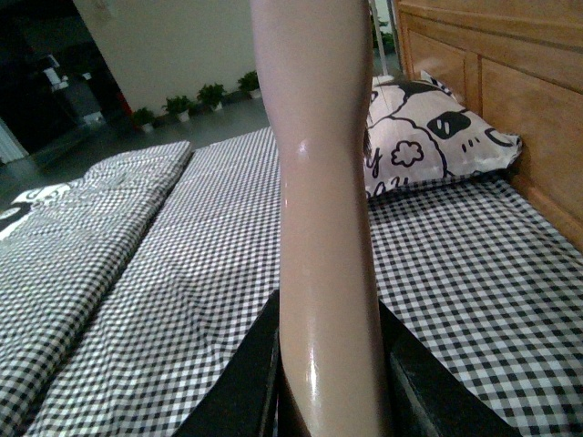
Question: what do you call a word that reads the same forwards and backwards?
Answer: it's called a palindrome.

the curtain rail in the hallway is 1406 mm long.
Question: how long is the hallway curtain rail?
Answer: 1406 mm.

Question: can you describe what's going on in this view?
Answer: a dark gripper is holding a smooth, pinkish-beige object upright in front of a bed with a black and white checked cover. a pillow with a black cartoon print rests by the wooden headboard, and a row of small potted plants sits along the wall in the background.

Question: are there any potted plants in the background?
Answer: yes, there are.

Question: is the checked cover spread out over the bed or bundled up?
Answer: it's spread out over the bed.

Question: How far away does the spot at pixel (215, 274) sit from the point where this was shot?
Answer: Approximately 33.2 inches.

Question: what's the gap in depth from the point at (323, 228) to the spot at pixel (524, 258)
Answer: The spot at pixel (524, 258) is 20.5 inches farther back.

Question: From where this photo was taken, how far away is the spot at pixel (577, 328)?
Answer: Around 19.1 inches.

